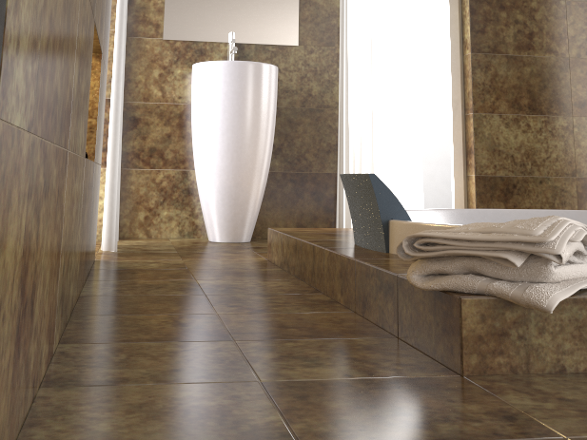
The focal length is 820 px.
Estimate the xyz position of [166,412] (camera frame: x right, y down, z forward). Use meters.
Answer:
(-0.17, 0.25, 1.21)

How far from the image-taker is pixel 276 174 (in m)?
4.64

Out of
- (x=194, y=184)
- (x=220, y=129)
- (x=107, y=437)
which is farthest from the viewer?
(x=194, y=184)

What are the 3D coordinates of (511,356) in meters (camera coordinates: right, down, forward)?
(0.36, 0.22, 1.48)

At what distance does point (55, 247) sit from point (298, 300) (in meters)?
0.97

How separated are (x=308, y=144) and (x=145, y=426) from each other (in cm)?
359

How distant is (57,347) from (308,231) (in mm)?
1673

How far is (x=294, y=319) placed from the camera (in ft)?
6.54

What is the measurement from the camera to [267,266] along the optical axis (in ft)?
10.4

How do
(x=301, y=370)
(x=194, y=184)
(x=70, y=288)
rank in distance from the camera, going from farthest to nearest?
(x=194, y=184)
(x=70, y=288)
(x=301, y=370)

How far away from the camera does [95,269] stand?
2.97 metres

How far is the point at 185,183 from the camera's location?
4.54 metres

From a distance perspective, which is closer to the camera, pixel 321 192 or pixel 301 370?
pixel 301 370

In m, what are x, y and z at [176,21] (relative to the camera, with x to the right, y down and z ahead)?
(-0.66, -1.08, 4.48)

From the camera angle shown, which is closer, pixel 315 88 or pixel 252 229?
pixel 252 229

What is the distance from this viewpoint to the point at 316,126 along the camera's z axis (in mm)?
4669

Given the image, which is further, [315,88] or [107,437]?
[315,88]

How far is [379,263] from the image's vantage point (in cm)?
201

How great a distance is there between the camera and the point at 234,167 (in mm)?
4177

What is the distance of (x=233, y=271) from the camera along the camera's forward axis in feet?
9.80

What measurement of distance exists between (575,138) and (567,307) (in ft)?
12.2

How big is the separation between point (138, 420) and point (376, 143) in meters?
3.64

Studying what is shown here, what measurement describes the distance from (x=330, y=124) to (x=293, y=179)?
1.22 feet
